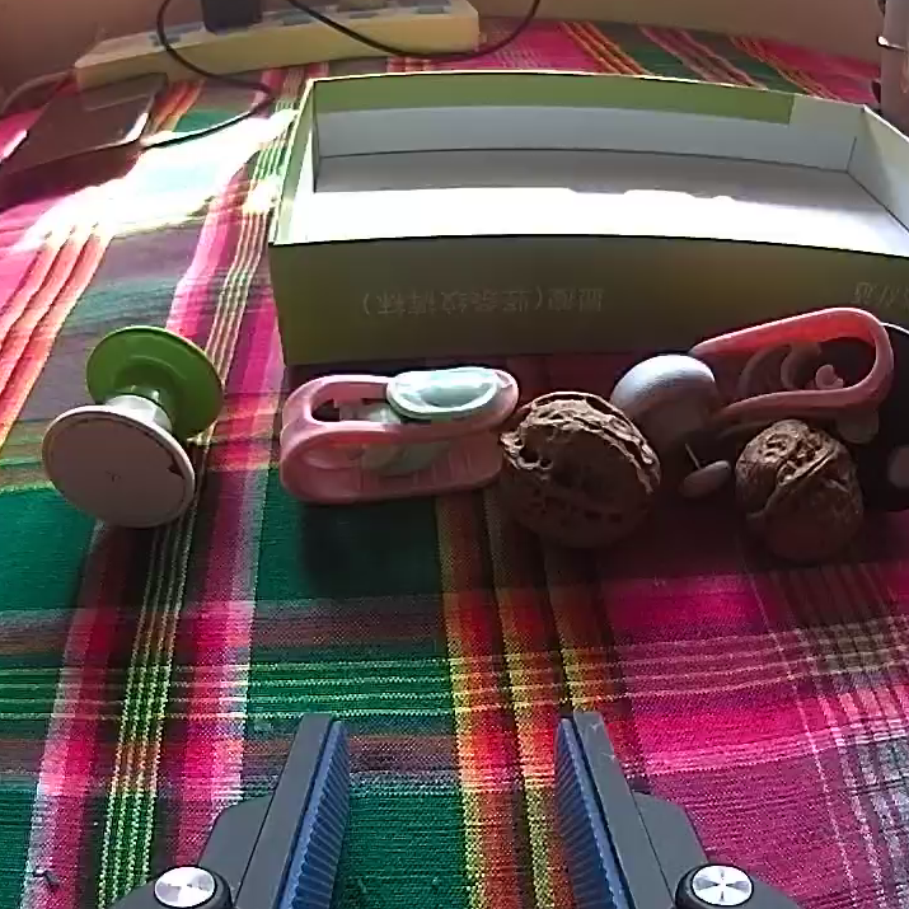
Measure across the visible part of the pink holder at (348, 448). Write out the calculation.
Physical size ≈ 4.4 cm
Edges: (280, 440), (496, 435)
Size in the image = √((496 − 280)² + (440 − 435)²) = 216 px
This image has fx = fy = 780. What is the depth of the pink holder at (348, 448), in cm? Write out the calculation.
Distance = focal length × physical size ÷ size in the image = 780 × 4.4 ÷ 216 = 15.9 cm
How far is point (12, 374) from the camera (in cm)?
20.3
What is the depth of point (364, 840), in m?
0.119
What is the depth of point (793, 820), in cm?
11.9
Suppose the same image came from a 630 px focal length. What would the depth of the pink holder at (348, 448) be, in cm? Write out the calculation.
Distance = focal length × physical size ÷ size in the image = 630 × 4.4 ÷ 216 = 12.8 cm
